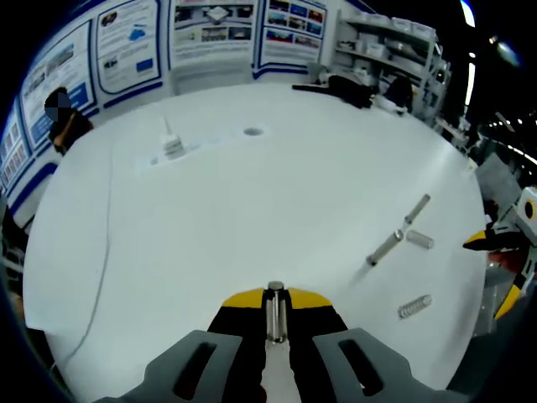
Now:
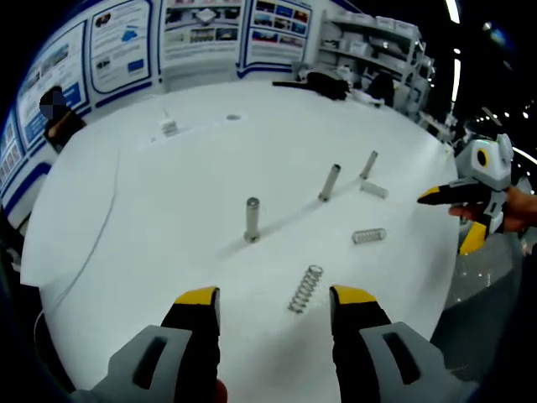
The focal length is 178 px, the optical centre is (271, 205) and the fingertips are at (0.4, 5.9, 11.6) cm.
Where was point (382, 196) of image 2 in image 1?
[427, 247]
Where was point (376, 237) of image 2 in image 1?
[421, 304]
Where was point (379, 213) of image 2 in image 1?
[423, 267]
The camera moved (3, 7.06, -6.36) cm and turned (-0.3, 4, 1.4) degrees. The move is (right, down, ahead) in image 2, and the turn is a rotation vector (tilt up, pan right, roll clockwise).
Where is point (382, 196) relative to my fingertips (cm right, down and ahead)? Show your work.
Match in image 1: (427, 247)
Lens distortion: too large to triangulate
Depth: about 27.4 cm
Right of the camera: about 19.7 cm
Down from the camera: about -1.5 cm
From the fingertips = (right, down, depth) - fingertips = (19.7, -1.5, 27.4) - (0.4, 5.9, 11.6) = (19.3, -7.4, 15.8) cm
Between the fingers? no
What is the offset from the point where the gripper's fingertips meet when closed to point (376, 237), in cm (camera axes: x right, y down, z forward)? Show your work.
Match in image 1: (421, 304)
Lens distortion: too large to triangulate
Depth: about 20.9 cm
Right of the camera: about 14.2 cm
Down from the camera: about 4.3 cm
From the fingertips = (right, down, depth) - fingertips = (14.2, 4.3, 20.9) - (0.4, 5.9, 11.6) = (13.8, -1.6, 9.3) cm
Between the fingers? no
